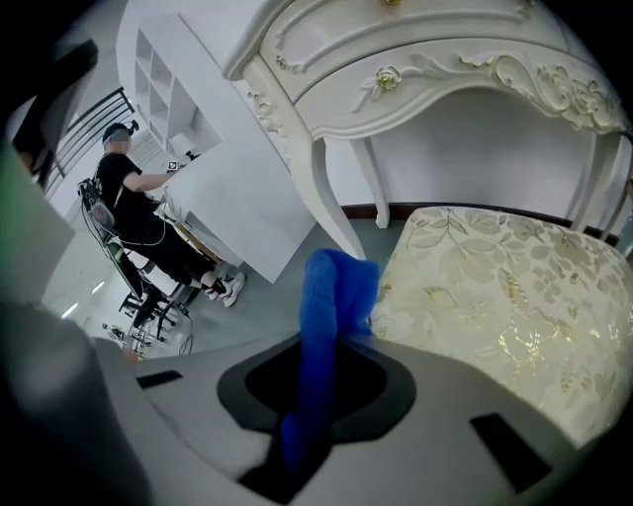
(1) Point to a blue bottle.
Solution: There isn't a blue bottle in this view.
(2) Locate any cloth and estimate the distance from the camera (inches).
Solution: (331, 296), 3.9 inches
